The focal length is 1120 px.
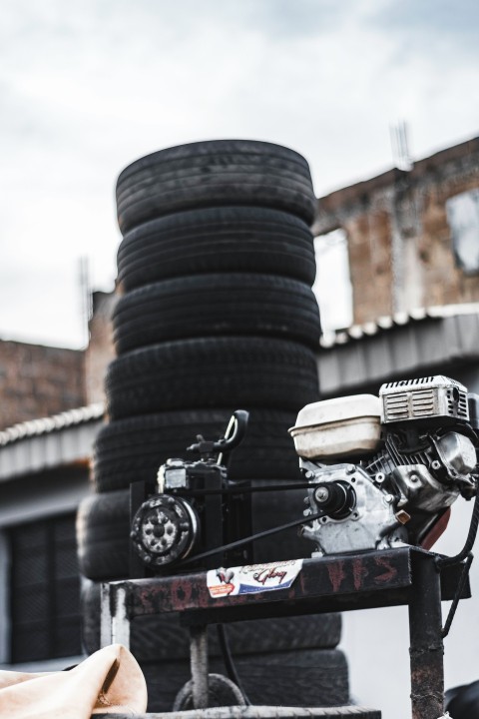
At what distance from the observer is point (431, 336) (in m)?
6.81

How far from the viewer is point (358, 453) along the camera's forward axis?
3.65 meters

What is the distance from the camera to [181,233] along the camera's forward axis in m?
4.97

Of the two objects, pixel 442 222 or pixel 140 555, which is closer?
pixel 140 555

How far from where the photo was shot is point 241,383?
189 inches

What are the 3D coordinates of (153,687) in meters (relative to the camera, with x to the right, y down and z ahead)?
(-0.35, 1.34, 4.59)

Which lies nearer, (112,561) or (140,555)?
(140,555)

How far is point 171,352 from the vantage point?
4832mm

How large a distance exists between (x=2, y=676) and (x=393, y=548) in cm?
119

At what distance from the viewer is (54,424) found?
32.6 ft

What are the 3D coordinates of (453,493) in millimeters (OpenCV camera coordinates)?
(688, 431, 3611)

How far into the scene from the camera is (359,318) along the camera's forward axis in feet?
56.6

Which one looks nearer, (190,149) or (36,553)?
(190,149)

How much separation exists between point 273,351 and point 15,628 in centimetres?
670

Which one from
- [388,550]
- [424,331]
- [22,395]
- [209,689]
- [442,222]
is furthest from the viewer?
[22,395]

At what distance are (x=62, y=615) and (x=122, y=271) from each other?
229 inches

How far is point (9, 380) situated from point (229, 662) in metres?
16.4

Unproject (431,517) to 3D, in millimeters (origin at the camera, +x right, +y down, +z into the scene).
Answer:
(625, 515, 3658)

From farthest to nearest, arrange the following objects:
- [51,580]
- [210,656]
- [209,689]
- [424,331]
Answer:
[51,580] → [424,331] → [210,656] → [209,689]

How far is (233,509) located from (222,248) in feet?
4.55

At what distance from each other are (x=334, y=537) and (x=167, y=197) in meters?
2.11

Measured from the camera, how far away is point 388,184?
16953mm

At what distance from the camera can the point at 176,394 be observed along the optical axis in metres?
4.81
